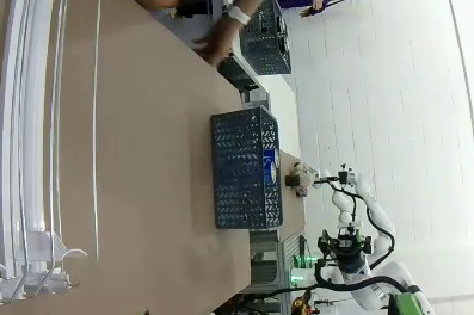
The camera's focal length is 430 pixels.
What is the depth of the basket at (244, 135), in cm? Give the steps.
True size ≈ 27.0 cm
Edge pixels: (242, 110), (249, 228)
Size in pixels = √((249 - 242)² + (228 - 110)²) = 118 px
Depth = focal length · true size / size in pixels = 430 · 27.0 / 118 = 98.4 cm
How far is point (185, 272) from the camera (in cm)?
82.4
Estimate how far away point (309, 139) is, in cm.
469.8
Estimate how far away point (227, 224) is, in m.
0.995
